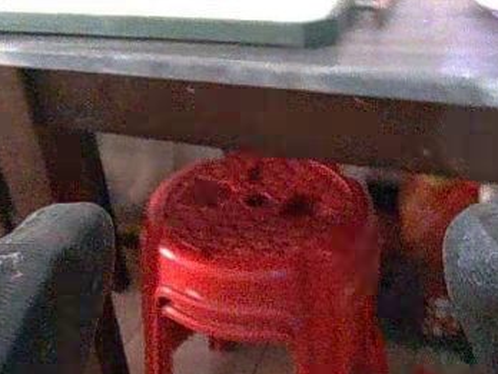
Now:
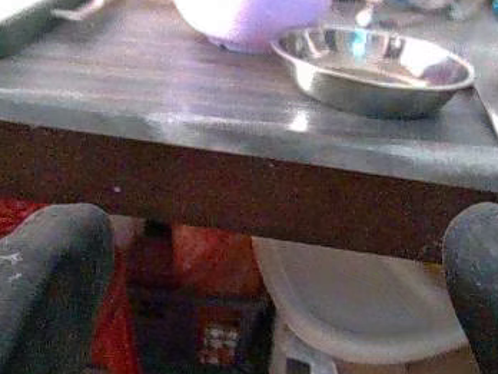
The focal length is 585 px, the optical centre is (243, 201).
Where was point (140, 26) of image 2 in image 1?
[421, 7]
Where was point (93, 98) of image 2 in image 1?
[423, 71]
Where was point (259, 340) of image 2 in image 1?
hidden
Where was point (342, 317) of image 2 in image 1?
out of view
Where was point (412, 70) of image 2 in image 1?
out of view
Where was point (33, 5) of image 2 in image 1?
out of view
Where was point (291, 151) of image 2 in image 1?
out of view
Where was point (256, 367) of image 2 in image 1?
hidden
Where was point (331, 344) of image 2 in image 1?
out of view
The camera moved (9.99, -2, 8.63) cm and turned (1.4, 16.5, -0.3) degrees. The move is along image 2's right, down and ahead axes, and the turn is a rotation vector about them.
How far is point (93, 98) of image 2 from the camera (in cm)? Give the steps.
In image 1: (423, 71)
Lens distortion: small
With the camera's turn undone = (423, 71) rotated by (-1.4, -16.5, 0.3) degrees = (249, 92)
Parallax in x = 249 - 93 = 156 px
Pixels from centre = 249 - 243 = 6 px
Depth = (focal length · move right - pixels from centre · move ahead) / parallax = (585 · 9.99 - 6 · 8.63) / 156 = (5844.15 - 51.78) / 156 = 5792.37 / 156 = 37.1 cm
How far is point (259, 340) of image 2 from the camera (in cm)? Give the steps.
In image 1: hidden, so can't triangulate
Depth by eye ≈ 105.6 cm
